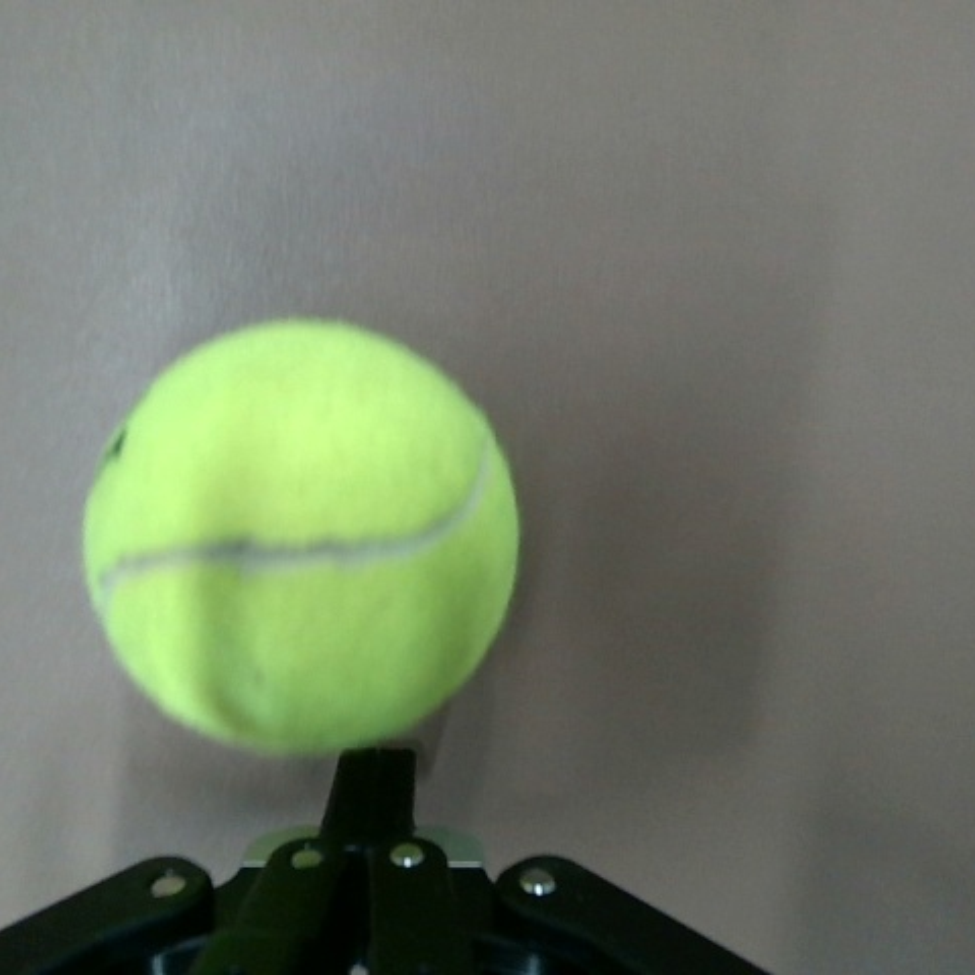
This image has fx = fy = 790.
The real width of the yellow-green tennis ball at (x=303, y=512) is roughly 2.4 inches.
